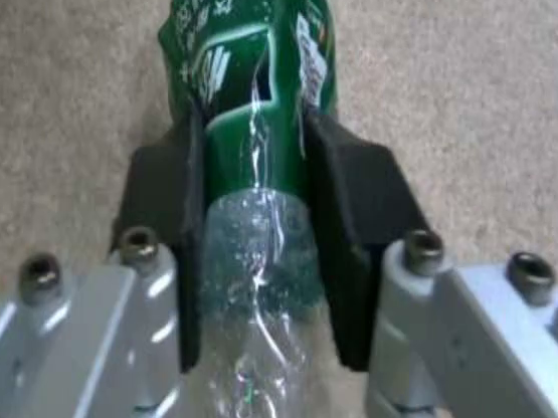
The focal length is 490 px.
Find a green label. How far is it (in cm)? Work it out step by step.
Location: (247, 30)
Edges: (169, 80), (334, 71)
Size in pixels = sqrt((334 - 169)**2 + (80 - 71)**2) = 165 px
Physical size ~ 4.6 cm
Distance from the camera = focal length * physical size / size in pixels = 490 * 4.6 / 165 = 13.7 cm
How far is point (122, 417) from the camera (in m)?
0.072
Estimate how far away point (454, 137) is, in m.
0.240
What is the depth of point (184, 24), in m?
0.137
